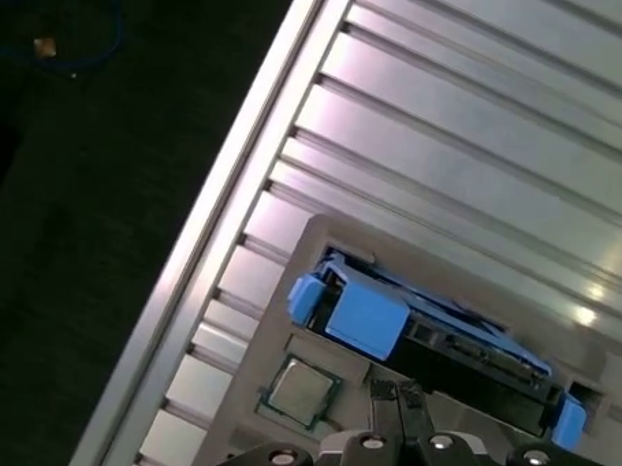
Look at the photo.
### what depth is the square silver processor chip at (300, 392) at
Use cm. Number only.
33.6

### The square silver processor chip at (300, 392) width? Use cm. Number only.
3.6

